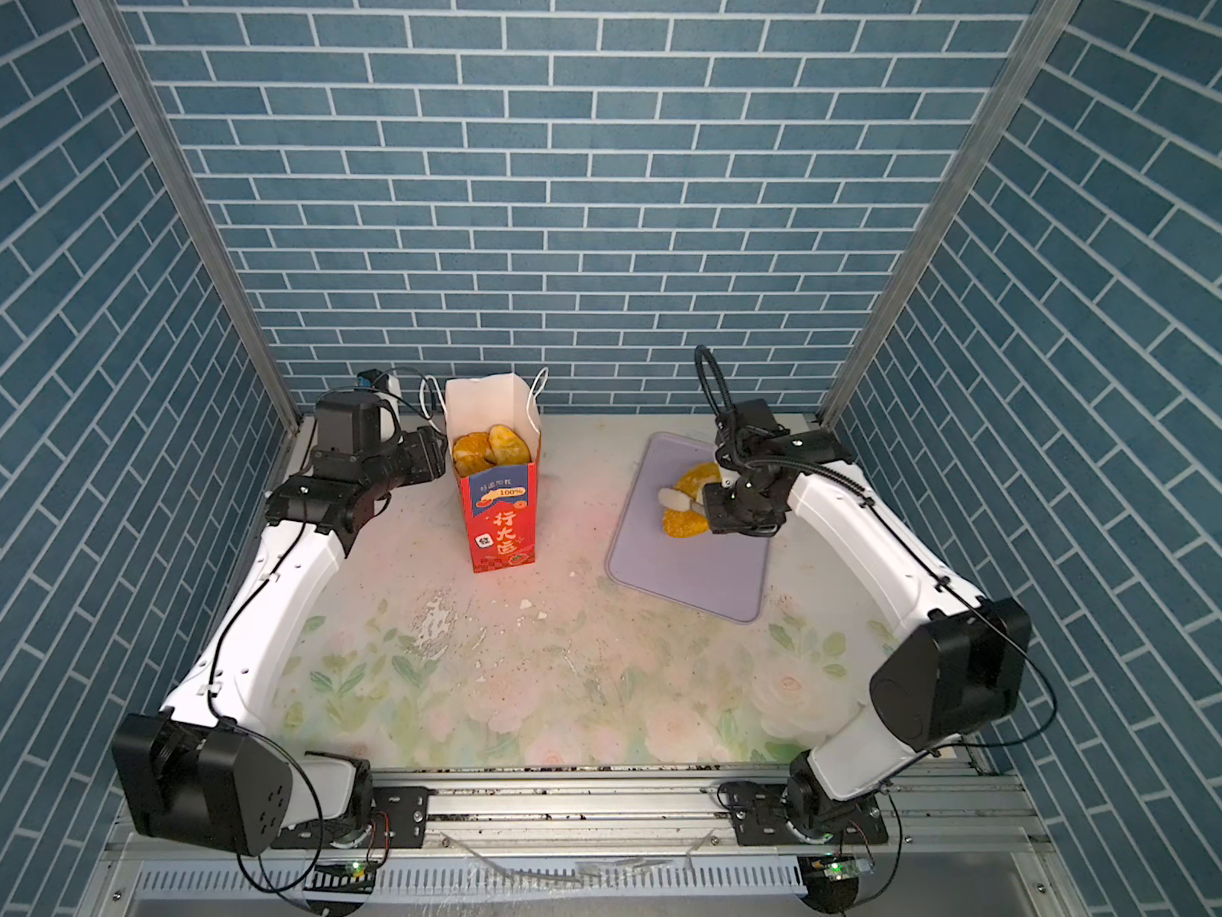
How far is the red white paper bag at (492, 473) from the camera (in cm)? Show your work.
Endpoints: (484, 376), (499, 570)
Real span ≈ 33.1 cm
Span in pixels = sqrt((499 - 484)^2 + (570 - 376)^2) = 195 px
Focal length ≈ 560 px
Distance = focal length * real span / span in pixels = 560 * 33.1 / 195 = 95.1 cm
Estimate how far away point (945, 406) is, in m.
0.923
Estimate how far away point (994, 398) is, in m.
0.821
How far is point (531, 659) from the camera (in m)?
0.898
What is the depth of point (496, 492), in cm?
84.3
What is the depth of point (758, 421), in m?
0.676
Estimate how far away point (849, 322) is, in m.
1.104
